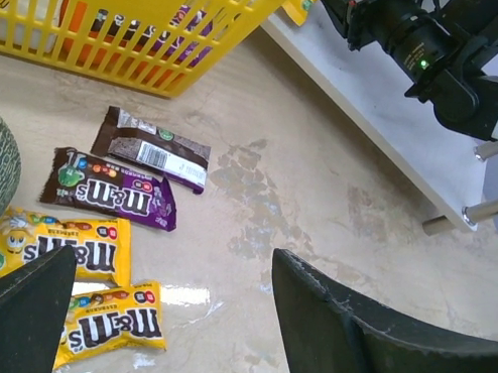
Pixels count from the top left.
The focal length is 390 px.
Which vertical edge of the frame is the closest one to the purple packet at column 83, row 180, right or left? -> Left
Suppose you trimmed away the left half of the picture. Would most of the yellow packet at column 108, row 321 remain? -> No
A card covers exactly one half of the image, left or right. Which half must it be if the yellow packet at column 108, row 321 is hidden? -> Left
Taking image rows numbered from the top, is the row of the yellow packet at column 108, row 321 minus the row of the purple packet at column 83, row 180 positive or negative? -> Positive
